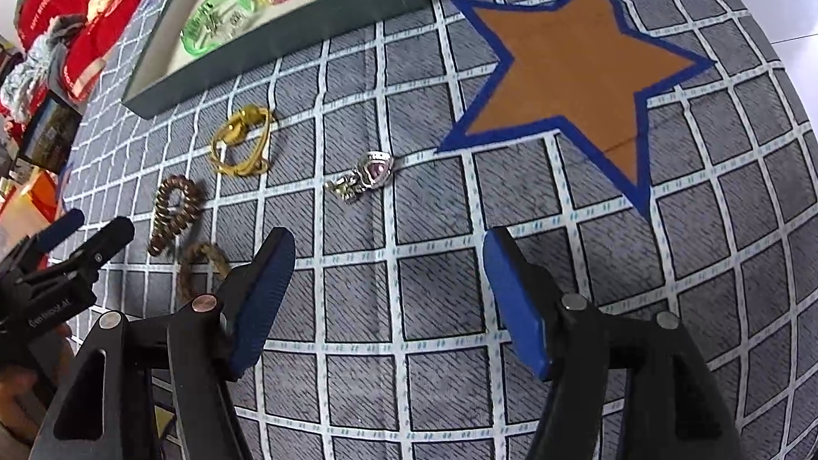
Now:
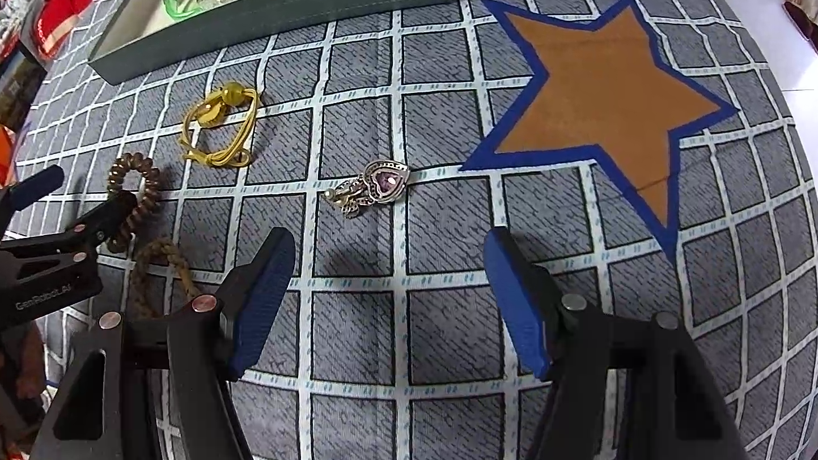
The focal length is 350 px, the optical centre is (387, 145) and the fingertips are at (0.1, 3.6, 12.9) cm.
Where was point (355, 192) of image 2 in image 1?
[351, 182]
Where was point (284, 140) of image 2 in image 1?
[294, 146]
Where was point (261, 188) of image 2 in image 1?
[279, 188]
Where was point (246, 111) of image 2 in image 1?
[262, 127]
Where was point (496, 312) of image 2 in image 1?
[475, 273]
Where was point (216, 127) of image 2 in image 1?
[239, 143]
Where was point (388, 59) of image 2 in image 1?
[374, 66]
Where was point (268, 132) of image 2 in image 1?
[281, 142]
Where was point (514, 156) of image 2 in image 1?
[483, 135]
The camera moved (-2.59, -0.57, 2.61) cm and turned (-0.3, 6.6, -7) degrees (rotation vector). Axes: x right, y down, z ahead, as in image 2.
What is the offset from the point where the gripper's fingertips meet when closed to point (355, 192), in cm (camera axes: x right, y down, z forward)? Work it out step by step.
Same point in image 1: (351, 182)
Lens distortion: small
With the camera's turn undone = (351, 182) rotated by (0.3, -6.6, 7) degrees = (305, 174)
Disparity in x = 305 − 355 = -50 px
Pixels from centre = 305 − 387 = -82 px
Depth = (focal length × move right − pixels from centre × move ahead) ÷ disparity = (350 × (-2.59) − (-82) × 2.61) ÷ (-50) = (-906.5 − (-214.02)) ÷ (-50) = -692.48 ÷ (-50) = 13.8 cm
Right of the camera = (x − centre x) × depth ÷ focal length = (355 − 387) × 13.8 ÷ 350 = -1.3 cm
Down from the camera = (y − centre y) × depth ÷ focal length = (192 − 145) × 13.8 ÷ 350 = 1.9 cm
Offset = (right, down, depth) − fingertips = (-1.3, 1.9, 13.8) − (0.1, 3.6, 12.9) = (-1.4, -1.7, 0.9) cm
Between the fingers? maybe
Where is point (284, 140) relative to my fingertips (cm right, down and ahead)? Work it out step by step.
Same point in image 1: (294, 146)
Lens distortion: small
With the camera's turn undone = (294, 146) rotated by (0.3, -6.6, 7) degrees = (250, 130)
Disparity in x = 250 − 284 = -34 px
Pixels from centre = 250 − 387 = -137 px
Depth = (focal length × move right − pixels from centre × move ahead) ÷ disparity = (350 × (-2.59) − (-137) × 2.61) ÷ (-34) = (-906.5 − (-357.57)) ÷ (-34) = -548.93 ÷ (-34) = 16.1 cm
Right of the camera ≈ -4.9 cm
Down from the camera ≈ -0.3 cm
Offset = (right, down, depth) − fingertips = (-4.9, -0.3, 16.1) − (0.1, 3.6, 12.9) = (-5.0, -3.9, 3.2) cm
Between the fingers? no
